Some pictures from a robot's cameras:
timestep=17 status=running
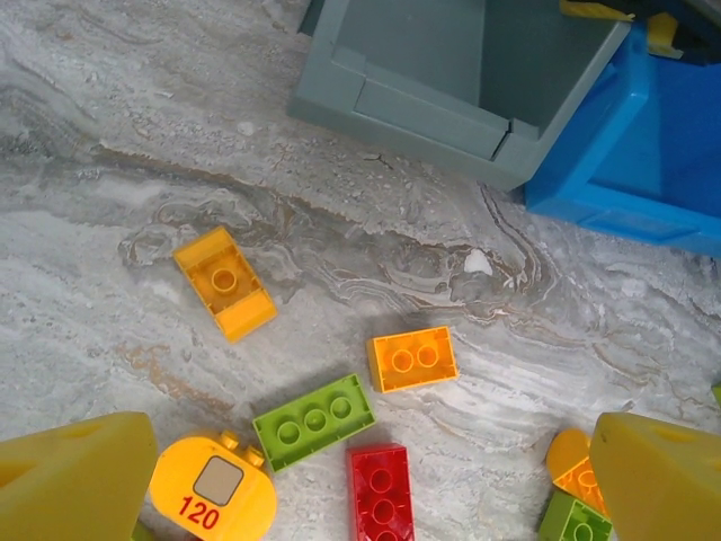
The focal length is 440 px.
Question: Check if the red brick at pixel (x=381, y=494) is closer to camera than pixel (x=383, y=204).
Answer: Yes

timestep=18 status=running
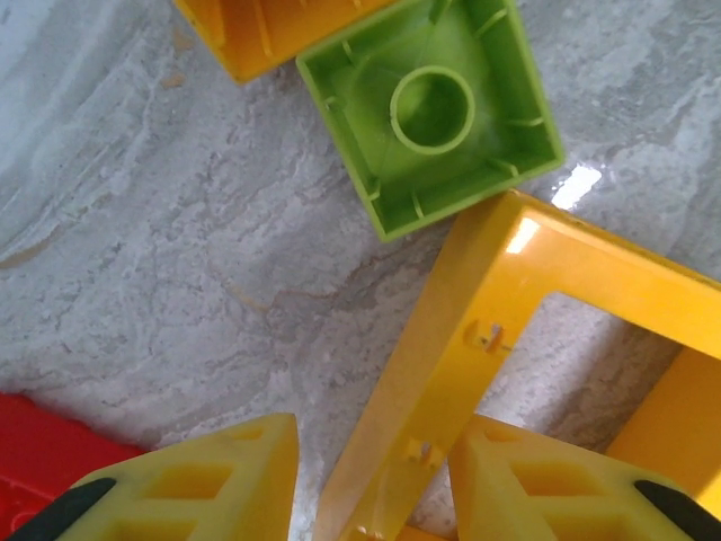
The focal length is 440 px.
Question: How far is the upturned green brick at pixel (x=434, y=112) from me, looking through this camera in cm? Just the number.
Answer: 7.9

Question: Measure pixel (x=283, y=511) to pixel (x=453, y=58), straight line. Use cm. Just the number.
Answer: 8.9

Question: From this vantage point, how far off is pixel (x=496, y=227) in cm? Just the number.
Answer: 6.7

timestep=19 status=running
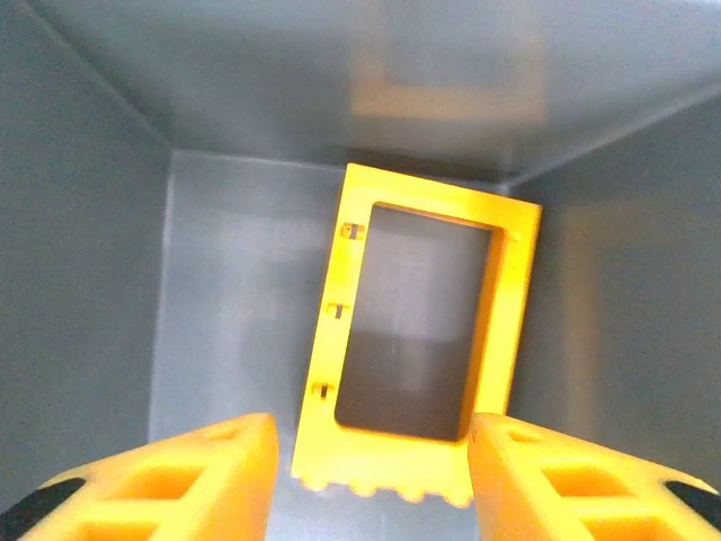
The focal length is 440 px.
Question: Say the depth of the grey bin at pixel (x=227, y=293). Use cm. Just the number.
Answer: 15.9

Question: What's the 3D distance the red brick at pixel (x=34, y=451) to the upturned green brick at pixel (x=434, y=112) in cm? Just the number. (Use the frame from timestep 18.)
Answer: 11.8

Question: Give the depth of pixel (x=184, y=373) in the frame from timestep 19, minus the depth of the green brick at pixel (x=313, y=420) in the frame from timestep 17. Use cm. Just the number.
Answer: -9.4

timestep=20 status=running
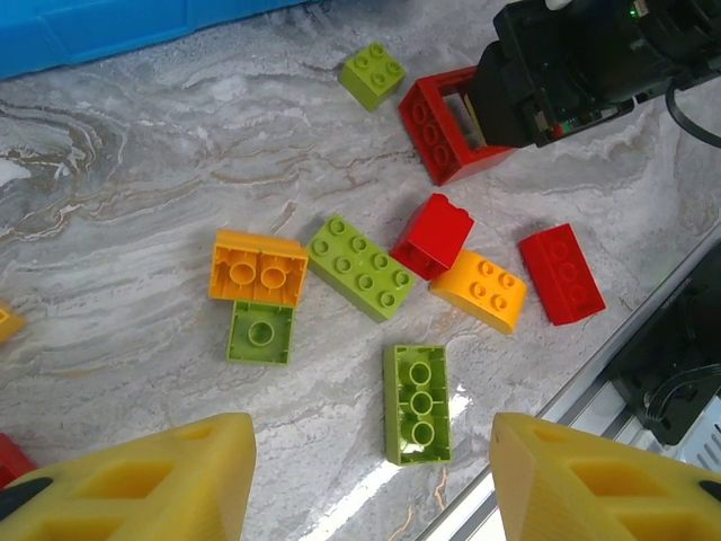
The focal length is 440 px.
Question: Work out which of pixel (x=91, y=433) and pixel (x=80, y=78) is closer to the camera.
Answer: pixel (x=91, y=433)

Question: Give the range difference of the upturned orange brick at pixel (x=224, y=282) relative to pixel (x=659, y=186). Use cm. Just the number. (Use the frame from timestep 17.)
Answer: -10.8

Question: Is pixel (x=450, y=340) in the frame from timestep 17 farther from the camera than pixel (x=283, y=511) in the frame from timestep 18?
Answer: Yes

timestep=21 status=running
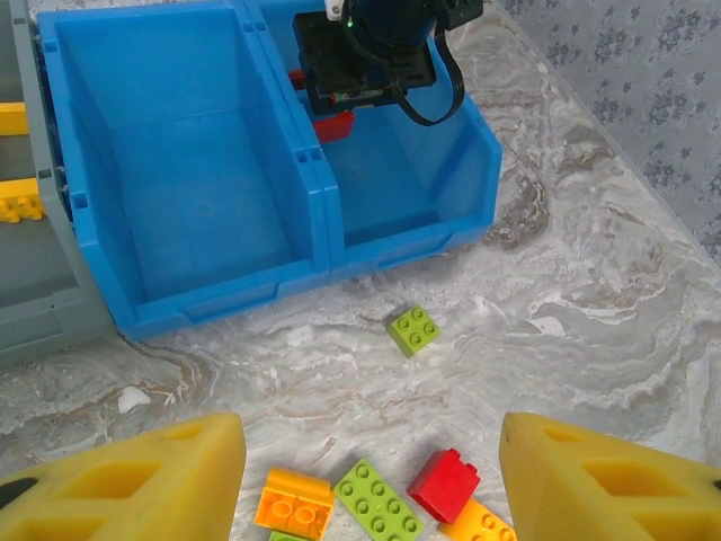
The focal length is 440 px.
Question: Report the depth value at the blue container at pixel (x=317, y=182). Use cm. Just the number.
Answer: 30.2

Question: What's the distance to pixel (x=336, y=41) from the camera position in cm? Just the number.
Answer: 32.3

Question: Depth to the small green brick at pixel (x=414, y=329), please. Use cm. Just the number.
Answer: 37.1

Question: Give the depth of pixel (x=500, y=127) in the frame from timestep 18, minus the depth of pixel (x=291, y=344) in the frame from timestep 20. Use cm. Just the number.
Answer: -14.6

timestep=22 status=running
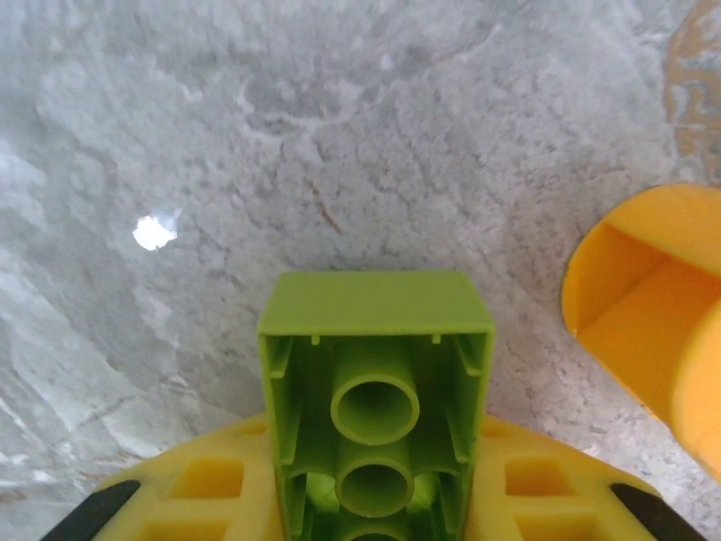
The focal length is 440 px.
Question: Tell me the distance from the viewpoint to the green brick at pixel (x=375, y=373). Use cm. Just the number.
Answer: 6.2

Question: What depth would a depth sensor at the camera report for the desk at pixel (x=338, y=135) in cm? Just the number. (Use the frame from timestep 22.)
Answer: 7.2

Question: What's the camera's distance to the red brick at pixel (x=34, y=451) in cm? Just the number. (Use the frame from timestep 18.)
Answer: 10.3

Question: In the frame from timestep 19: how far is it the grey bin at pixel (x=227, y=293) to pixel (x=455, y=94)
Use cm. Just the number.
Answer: 10.3

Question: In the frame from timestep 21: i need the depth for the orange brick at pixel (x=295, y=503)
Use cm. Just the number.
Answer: 29.3

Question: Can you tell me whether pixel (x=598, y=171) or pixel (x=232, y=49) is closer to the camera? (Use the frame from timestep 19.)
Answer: pixel (x=232, y=49)

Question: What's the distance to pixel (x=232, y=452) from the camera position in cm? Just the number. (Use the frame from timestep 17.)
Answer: 21.8

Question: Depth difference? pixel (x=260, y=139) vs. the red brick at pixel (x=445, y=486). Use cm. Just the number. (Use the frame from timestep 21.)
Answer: 8.4

